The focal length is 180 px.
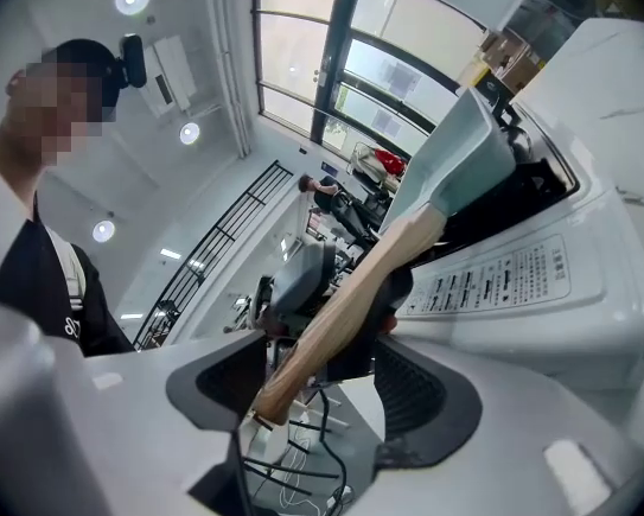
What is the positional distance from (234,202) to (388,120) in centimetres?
457.3

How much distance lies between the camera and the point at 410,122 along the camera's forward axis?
8.174 feet

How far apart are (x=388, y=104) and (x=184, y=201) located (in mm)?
6041

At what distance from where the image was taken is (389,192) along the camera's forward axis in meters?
3.556

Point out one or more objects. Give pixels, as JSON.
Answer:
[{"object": "ceiling", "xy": [151, 171]}]

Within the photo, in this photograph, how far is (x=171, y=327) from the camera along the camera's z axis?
381.9cm

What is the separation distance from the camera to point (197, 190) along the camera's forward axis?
469.7 cm

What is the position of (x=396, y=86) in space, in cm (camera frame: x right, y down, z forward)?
(124.7, -278.4, 204.9)

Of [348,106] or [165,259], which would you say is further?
[165,259]

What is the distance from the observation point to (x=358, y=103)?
2.681 metres

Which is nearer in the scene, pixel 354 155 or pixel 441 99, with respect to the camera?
pixel 441 99

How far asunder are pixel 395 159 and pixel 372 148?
511 mm

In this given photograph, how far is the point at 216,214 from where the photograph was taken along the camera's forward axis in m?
4.848

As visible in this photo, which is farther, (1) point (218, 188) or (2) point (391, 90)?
(1) point (218, 188)

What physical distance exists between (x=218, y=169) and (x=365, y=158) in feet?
15.112

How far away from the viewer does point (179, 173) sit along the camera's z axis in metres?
4.408

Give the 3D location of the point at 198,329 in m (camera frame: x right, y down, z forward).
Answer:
(-3.155, 1.885, 3.936)

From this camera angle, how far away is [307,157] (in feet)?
14.218
